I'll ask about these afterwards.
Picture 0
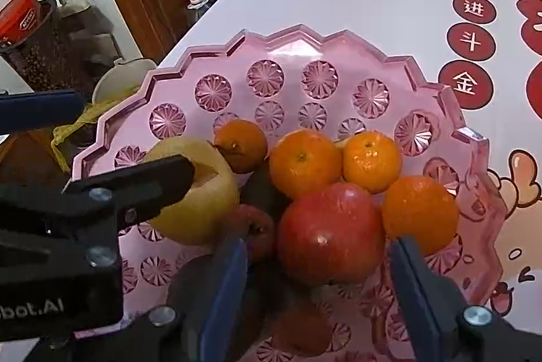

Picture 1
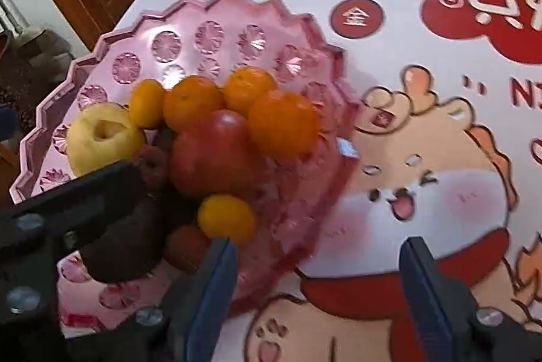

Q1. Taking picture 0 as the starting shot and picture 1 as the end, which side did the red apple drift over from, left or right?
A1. right

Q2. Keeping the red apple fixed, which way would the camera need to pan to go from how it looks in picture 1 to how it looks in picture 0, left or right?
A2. left

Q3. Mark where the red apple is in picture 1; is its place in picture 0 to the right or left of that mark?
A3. right

